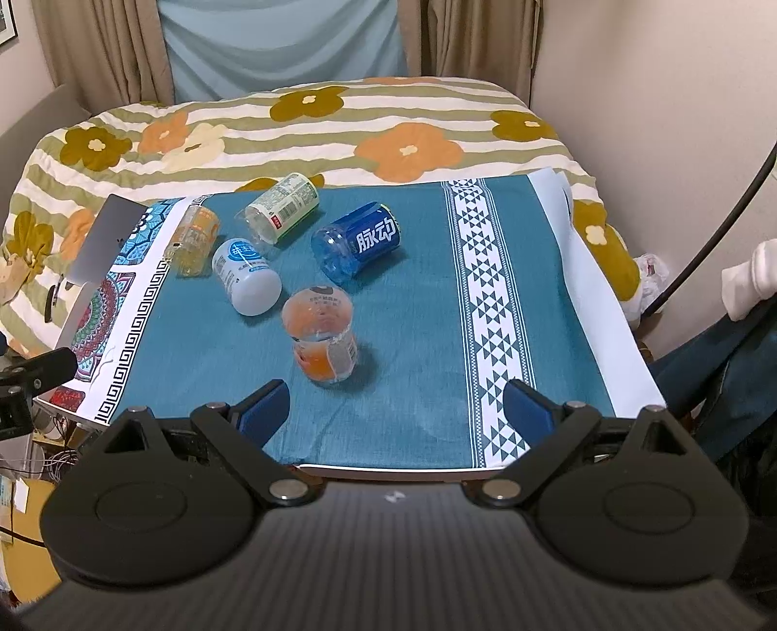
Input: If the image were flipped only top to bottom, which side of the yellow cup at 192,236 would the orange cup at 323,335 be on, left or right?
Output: Right.
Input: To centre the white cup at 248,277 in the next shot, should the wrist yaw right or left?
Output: Left.
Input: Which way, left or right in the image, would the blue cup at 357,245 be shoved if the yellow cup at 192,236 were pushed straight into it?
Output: Right.
